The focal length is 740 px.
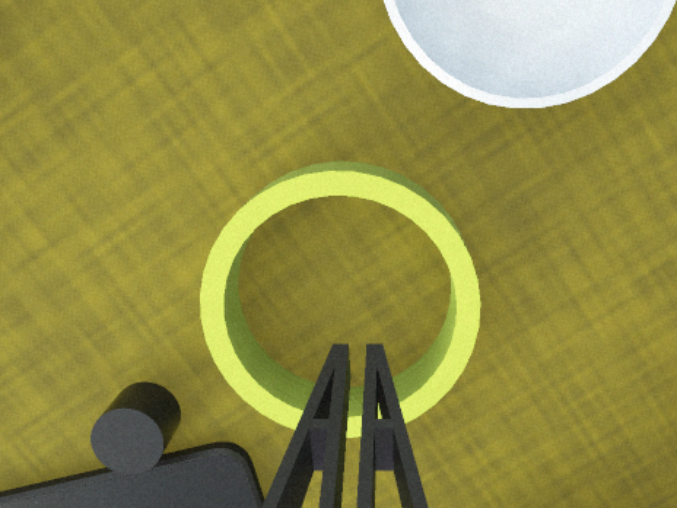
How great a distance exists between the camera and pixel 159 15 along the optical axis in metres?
0.245

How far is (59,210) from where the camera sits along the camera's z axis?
10.39 inches

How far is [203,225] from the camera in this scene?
0.261 m

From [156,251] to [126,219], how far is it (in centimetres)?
1.5

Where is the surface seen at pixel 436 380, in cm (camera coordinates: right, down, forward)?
(3.3, 4.2, 24.4)

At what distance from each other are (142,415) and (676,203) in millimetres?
198

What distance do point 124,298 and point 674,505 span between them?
0.221 m

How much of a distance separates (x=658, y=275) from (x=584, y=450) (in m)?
0.072

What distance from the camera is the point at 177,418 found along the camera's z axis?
275 millimetres

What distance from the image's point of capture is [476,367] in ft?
0.878

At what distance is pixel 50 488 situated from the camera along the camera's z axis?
0.283 m

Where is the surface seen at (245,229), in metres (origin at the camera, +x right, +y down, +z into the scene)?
(-0.029, -0.008, 0.236)

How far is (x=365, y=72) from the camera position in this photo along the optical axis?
24.4 centimetres

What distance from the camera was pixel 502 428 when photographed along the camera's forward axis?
0.273 m

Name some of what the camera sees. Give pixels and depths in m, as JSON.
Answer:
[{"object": "cap", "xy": [136, 428], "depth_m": 0.258}]
